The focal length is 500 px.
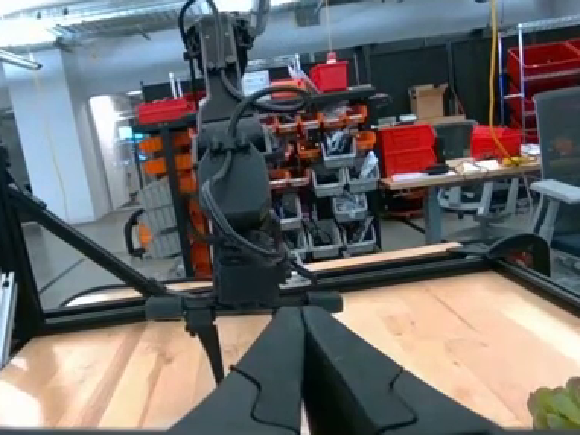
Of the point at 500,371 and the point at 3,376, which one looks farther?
the point at 3,376

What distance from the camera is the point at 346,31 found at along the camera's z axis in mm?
4875

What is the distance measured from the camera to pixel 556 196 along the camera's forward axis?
6.069ft

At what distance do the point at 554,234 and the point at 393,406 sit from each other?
2.305 meters

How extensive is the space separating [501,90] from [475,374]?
169.45 inches

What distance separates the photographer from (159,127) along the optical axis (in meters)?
2.588

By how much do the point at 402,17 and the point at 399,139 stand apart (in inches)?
110.81

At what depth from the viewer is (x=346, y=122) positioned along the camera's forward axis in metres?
2.349

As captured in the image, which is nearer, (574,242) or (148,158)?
(574,242)

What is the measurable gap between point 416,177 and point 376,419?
2.462 m

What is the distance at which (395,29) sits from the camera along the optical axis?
4915mm

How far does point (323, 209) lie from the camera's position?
2.543 metres

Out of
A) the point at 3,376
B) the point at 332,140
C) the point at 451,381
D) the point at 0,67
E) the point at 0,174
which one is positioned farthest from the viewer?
the point at 0,67

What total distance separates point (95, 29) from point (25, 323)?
4845 millimetres

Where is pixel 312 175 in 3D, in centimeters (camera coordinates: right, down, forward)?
(10.3, -19.7, 239.4)

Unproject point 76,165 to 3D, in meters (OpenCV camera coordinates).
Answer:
(-2.185, -0.536, 4.883)

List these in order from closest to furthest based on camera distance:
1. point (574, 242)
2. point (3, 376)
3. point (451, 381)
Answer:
point (451, 381), point (3, 376), point (574, 242)

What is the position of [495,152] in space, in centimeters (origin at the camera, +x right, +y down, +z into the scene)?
(104.4, -32.6, 262.0)

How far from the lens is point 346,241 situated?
2517 millimetres

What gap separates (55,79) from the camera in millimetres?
4776

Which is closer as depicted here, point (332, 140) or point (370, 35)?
point (332, 140)

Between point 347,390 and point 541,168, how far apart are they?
2.383m

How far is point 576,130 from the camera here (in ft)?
7.322
